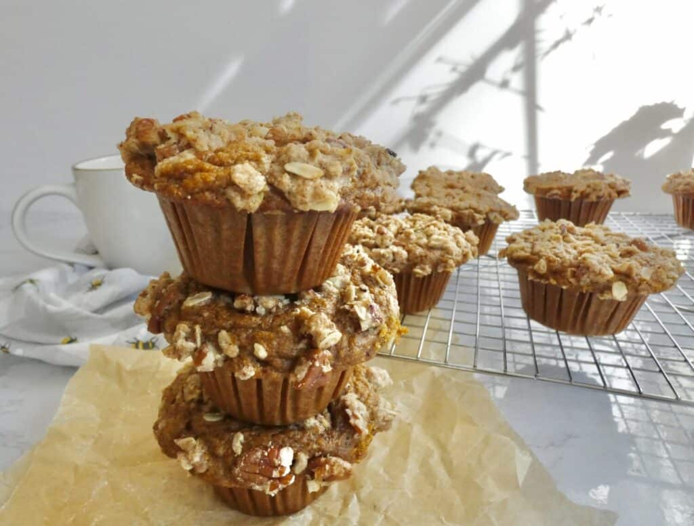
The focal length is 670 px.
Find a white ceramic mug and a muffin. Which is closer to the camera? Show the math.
White ceramic mug: pixel (108, 219), depth ≈ 40.2 cm
Muffin: pixel (258, 195), depth ≈ 20.4 cm
Depths: 20.4 < 40.2
Closer to the camera: muffin
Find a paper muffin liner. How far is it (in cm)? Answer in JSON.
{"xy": [256, 245], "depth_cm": 22.1}
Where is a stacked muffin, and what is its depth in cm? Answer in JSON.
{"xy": [266, 301], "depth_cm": 23.6}
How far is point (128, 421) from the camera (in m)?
0.324
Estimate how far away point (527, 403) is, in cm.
34.6
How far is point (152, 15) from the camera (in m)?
0.567
